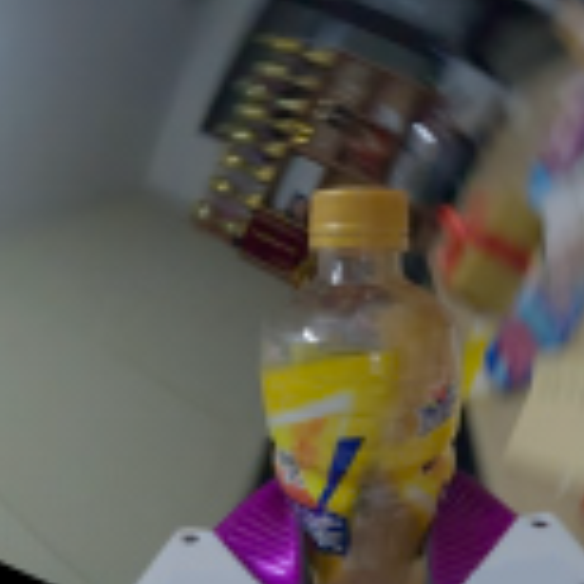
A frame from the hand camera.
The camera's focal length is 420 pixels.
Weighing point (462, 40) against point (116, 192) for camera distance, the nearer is point (462, 40).
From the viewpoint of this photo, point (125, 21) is 2.25 meters away.
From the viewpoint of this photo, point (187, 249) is 3.32 meters away.
